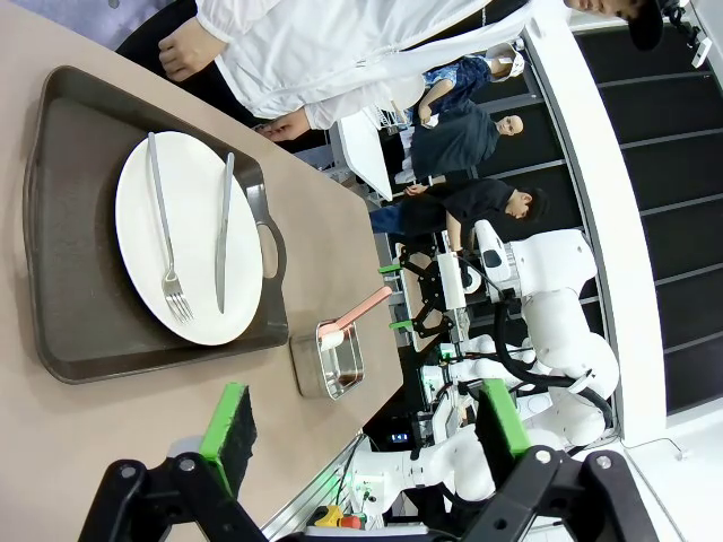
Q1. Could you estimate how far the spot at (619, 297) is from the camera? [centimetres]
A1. Looks like 296.1 cm.

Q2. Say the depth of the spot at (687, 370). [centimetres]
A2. 274.8 cm, roughly.

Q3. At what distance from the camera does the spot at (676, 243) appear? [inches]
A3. 109.4 in.

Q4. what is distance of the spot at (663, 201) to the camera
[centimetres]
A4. I'd say 280.1 cm.

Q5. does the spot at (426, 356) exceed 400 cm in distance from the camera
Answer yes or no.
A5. no

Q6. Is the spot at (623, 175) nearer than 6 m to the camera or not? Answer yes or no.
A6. yes

